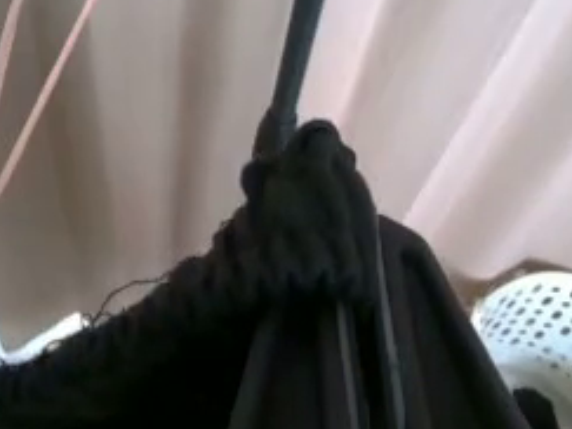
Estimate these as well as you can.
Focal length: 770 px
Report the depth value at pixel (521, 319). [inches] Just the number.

51.4

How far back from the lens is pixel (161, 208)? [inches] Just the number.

41.5

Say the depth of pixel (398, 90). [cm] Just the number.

88.7

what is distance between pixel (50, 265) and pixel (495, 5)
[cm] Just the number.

73.2

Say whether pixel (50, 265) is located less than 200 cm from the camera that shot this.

yep

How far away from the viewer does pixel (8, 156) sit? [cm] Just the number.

91.8

